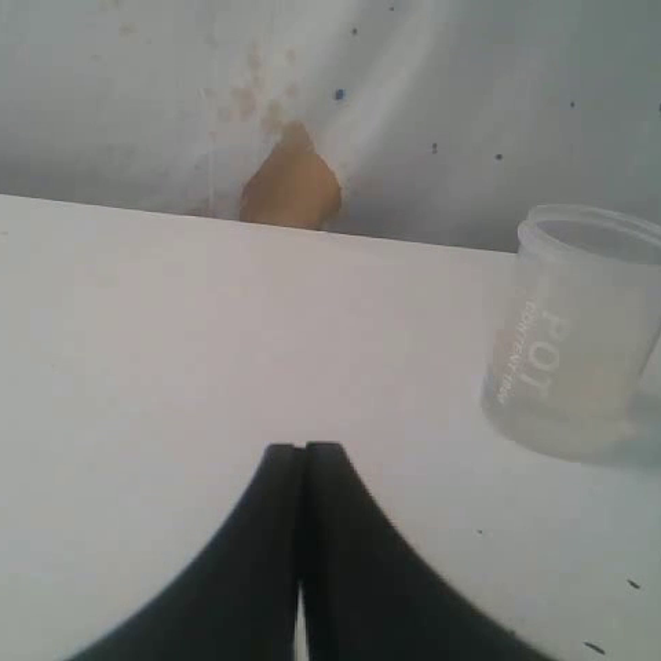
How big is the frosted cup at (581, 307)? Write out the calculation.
Physical size ≈ 16.7 cm
Edge pixels: (525, 443), (621, 214)
Apparent size = √((621 - 525)² + (443 - 214)²) = 248 px
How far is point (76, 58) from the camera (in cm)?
71.2
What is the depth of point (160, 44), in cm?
70.6
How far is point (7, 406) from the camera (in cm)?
41.9
